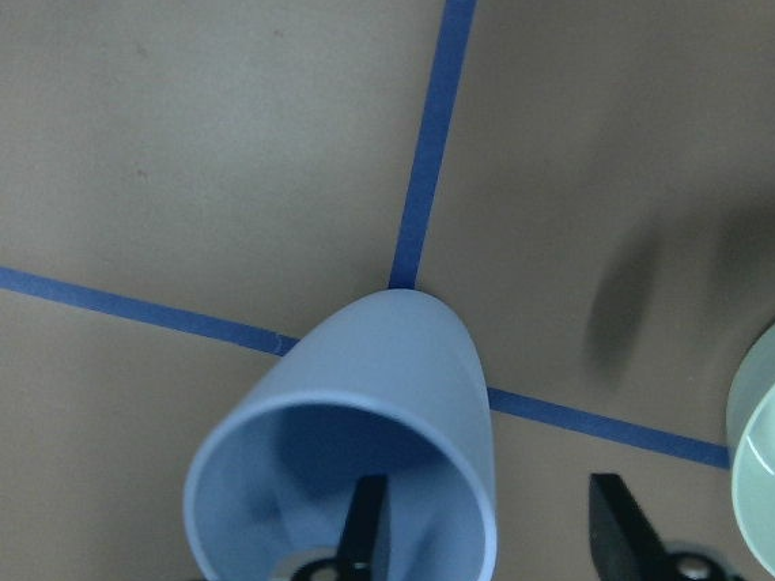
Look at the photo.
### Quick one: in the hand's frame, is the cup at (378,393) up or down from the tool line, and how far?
In the end effector frame, the vertical misalignment between the approach axis and the cup at (378,393) is 3.2 centimetres up.

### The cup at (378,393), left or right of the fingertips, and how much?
The sideways correction needed to align the end effector with the cup at (378,393) is 2.7 centimetres left.

